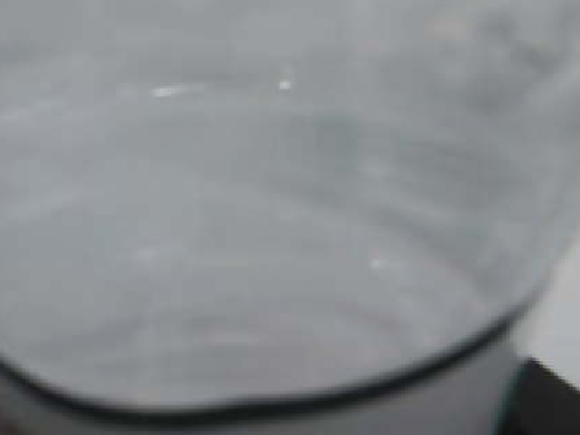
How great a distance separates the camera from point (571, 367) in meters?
0.28

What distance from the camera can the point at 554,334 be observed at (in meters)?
0.29

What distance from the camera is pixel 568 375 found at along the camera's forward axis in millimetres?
278

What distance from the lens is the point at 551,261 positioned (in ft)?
1.08

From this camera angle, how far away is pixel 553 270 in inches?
12.81

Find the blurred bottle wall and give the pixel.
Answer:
(220, 138)
